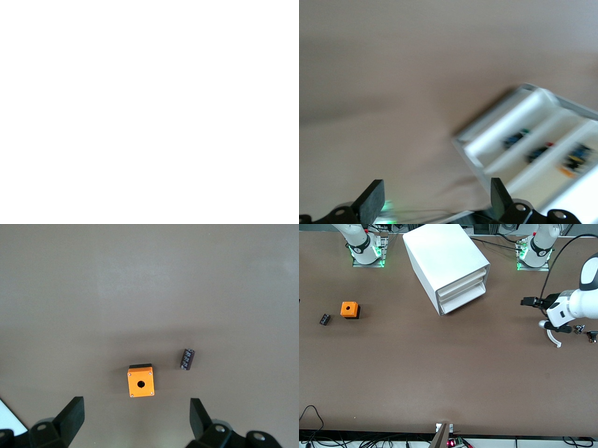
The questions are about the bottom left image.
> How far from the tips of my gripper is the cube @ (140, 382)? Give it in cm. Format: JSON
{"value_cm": 37.6}
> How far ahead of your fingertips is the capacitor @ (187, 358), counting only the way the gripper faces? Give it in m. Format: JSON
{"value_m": 0.378}
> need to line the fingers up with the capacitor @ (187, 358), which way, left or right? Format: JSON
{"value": "right"}
